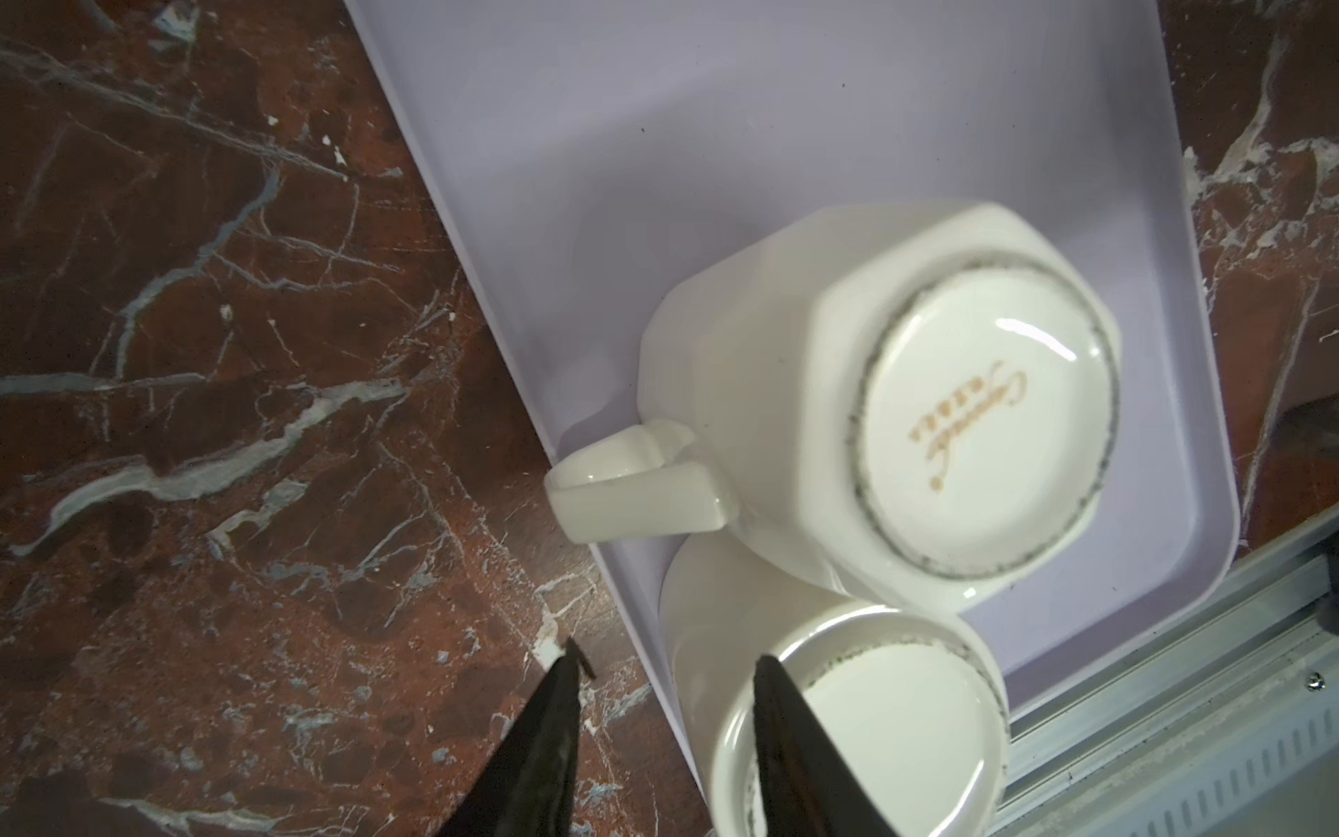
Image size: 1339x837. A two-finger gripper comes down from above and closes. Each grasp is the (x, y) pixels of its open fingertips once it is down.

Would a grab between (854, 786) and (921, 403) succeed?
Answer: No

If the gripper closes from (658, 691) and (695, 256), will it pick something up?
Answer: No

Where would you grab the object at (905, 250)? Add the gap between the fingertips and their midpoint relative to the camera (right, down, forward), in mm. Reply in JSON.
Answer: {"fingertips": [[778, 604], [865, 163]], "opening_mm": 88, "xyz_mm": [32, -4, 98]}

